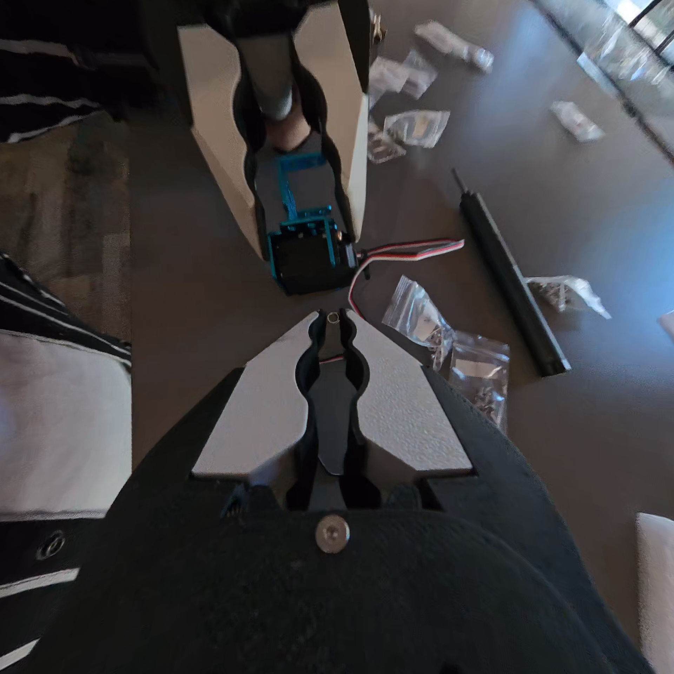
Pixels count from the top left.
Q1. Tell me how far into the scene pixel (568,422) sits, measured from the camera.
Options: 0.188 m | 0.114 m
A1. 0.188 m

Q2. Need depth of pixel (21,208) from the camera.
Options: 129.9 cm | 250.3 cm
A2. 129.9 cm

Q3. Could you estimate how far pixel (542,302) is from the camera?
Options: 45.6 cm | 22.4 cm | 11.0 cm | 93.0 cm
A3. 22.4 cm

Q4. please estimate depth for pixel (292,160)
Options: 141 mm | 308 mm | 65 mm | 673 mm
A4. 141 mm

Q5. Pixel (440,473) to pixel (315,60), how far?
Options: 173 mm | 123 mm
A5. 173 mm

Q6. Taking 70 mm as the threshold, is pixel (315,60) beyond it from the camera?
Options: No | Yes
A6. Yes

